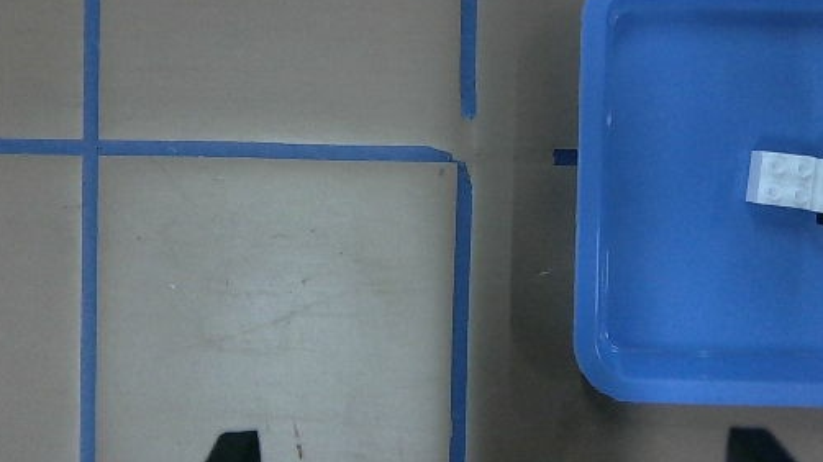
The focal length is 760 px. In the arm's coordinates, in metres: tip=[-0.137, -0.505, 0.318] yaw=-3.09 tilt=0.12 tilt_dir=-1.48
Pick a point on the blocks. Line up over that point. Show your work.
Blocks: at (797, 179)
Where the gripper would land: (466, 258)
Gap right in the image ≈ 0.201 m
Gap up in the image ≈ 0.047 m
Image right, in the arm's axes = (cos(yaw), sin(yaw)) = (cos(-3.09), sin(-3.09)) = (-0.999, -0.052)
Image up, in the arm's axes = (-sin(yaw), cos(yaw)) = (0.052, -0.999)
Move = gap right × image right + gap up × image up = 0.201 × (-0.999, -0.052) + 0.047 × (0.052, -0.999) = (-0.198, -0.057) m
Target = tip + move = (-0.137, -0.505) + (-0.198, -0.057) = (-0.335, -0.562) m
Distance to move = √((-0.198)² + (-0.057)²) = 0.206 m
Already lined up (within 0.02 m)? 0.206 ≥ 0.02, so no
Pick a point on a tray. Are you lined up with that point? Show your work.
Tray: at (699, 326)
Where the gripper would land: (466, 258)
Gap right in the image ≈ 0.147 m
Gap up in the image ≈ -0.046 m
Image right, in the arm's axes = (cos(yaw), sin(yaw)) = (cos(-3.09), sin(-3.09)) = (-0.999, -0.052)
Image up, in the arm's axes = (-sin(yaw), cos(yaw)) = (0.052, -0.999)
Move = gap right × image right + gap up × image up = 0.147 × (-0.999, -0.052) + (-0.046) × (0.052, -0.999) = (-0.149, 0.038) m
Target = tip + move = (-0.137, -0.505) + (-0.149, 0.038) = (-0.286, -0.467) m
Distance to move = √((-0.149)² + 0.038²) = 0.154 m
Lined up (within 0.02 m)? 0.154 ≥ 0.02, so no
